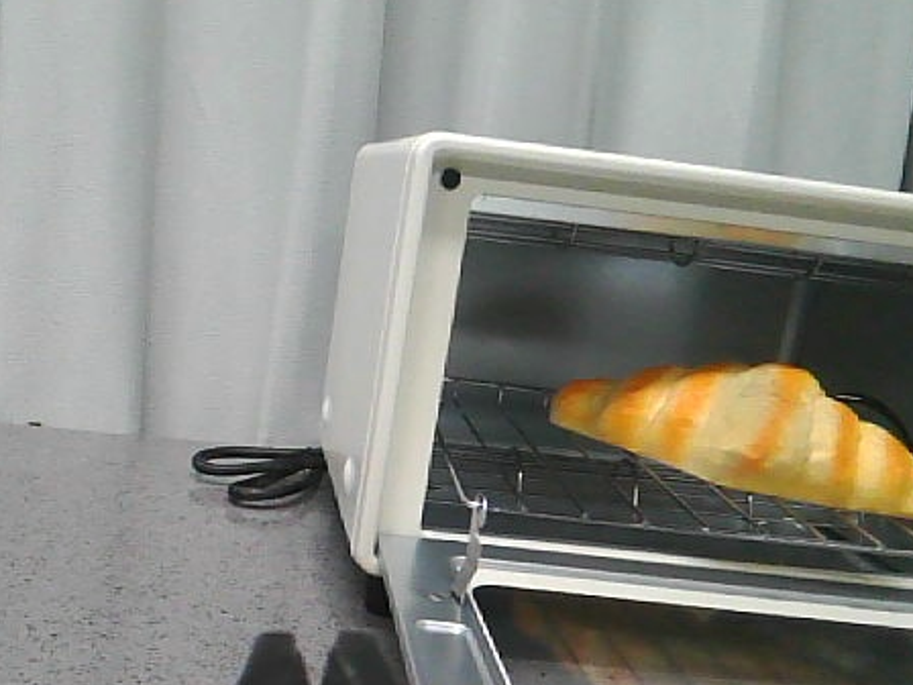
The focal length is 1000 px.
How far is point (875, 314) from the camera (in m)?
0.55
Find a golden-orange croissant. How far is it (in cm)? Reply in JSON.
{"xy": [750, 429], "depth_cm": 40.5}
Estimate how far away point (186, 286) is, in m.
0.67
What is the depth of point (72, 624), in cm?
40.1
